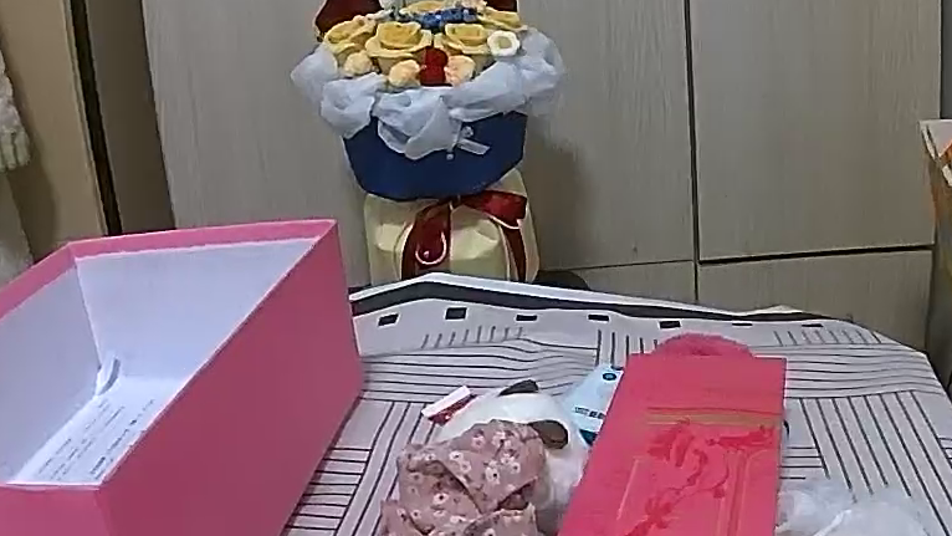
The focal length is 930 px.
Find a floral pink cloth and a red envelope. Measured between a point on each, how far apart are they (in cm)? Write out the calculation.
Floral pink cloth: pixel (461, 530), depth ≈ 34.2 cm
Red envelope: pixel (689, 452), depth ≈ 44.1 cm
Offset across the image ≈ 9.7 cm
Depth offset = 44.1 − 34.2 = 9.9 cm
Total distance = √(offset across the image² + depth offset²) = √(9.7² + 9.9²) = 13.9 cm
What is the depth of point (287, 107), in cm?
111.4
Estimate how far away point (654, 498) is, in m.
0.408
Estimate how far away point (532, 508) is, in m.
0.364
